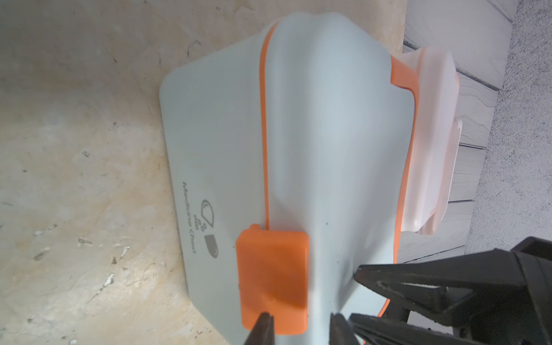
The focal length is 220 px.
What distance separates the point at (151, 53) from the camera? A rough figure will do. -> Around 18 cm.
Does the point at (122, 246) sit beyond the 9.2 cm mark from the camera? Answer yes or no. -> Yes
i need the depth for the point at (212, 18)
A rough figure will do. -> Looks like 21 cm.
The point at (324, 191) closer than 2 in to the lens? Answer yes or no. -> No
